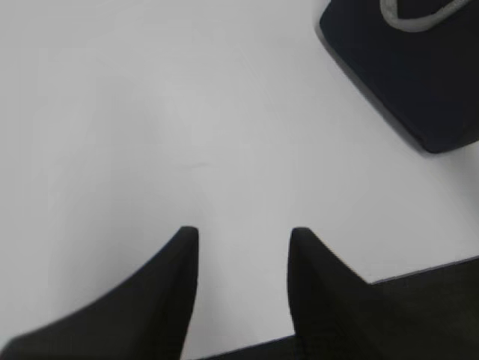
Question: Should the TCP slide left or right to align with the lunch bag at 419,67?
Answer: right

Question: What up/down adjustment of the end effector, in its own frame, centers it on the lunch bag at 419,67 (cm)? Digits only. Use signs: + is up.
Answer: 3.3

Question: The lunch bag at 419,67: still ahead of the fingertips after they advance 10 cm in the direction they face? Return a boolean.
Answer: True

